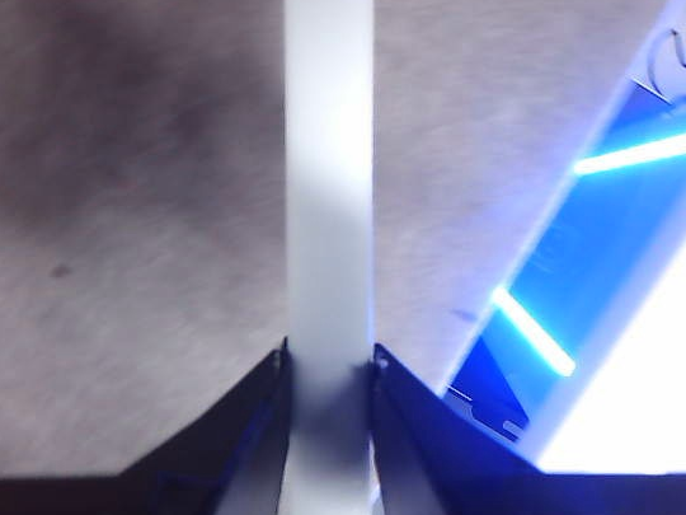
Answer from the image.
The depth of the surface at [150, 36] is 21.2 cm.
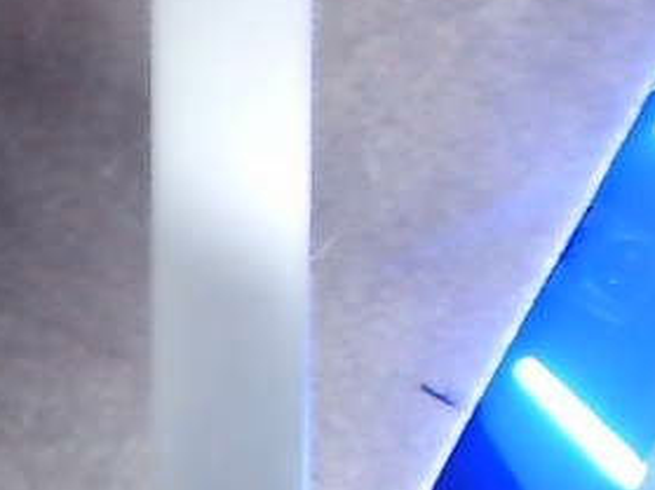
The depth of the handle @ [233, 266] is 11.3 cm.
